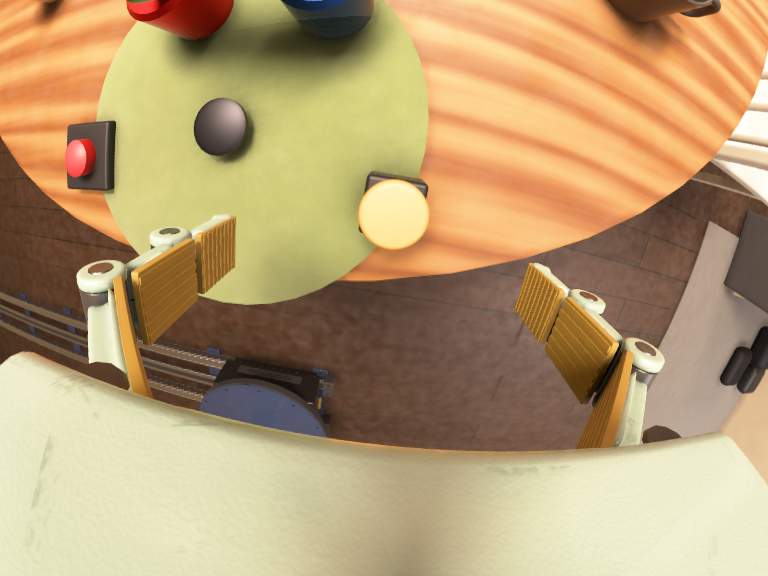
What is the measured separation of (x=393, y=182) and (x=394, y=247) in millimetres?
48

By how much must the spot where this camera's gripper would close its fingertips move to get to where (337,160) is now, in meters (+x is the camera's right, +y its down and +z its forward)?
(-0.039, -0.096, 0.085)

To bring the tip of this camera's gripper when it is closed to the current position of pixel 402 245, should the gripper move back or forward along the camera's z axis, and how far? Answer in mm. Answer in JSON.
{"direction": "forward", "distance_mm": 53}

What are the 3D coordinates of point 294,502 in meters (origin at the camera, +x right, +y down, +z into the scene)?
(-0.007, 0.018, 0.024)

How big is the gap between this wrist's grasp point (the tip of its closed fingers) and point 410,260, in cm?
13.5

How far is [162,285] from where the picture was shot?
12.1 centimetres

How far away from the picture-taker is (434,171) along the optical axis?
29.7 centimetres

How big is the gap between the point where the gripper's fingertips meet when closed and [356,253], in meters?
0.12

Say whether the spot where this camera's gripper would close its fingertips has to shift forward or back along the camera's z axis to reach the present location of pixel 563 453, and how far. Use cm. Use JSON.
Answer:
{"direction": "back", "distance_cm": 16.6}

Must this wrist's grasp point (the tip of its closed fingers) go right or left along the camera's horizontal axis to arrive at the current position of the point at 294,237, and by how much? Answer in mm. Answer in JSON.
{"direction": "left", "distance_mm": 82}

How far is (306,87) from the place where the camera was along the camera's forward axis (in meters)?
0.26

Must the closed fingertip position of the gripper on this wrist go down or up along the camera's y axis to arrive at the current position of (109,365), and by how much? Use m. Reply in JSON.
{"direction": "down", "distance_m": 0.026}

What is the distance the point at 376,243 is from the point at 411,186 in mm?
49

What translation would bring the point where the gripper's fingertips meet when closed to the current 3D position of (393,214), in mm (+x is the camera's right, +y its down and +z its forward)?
(8, -38, 44)

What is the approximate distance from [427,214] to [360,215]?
0.158 ft

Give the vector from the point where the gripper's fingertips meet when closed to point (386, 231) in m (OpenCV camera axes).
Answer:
(0.003, -0.026, 0.049)

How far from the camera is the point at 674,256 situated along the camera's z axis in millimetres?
1093

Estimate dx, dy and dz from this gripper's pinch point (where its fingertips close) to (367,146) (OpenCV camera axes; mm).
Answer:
(-13, -106, 80)

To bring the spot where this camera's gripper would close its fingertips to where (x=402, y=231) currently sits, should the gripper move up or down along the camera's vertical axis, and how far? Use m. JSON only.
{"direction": "up", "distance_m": 0.026}

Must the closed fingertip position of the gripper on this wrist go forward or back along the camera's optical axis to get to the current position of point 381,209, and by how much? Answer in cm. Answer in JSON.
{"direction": "forward", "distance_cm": 4.2}
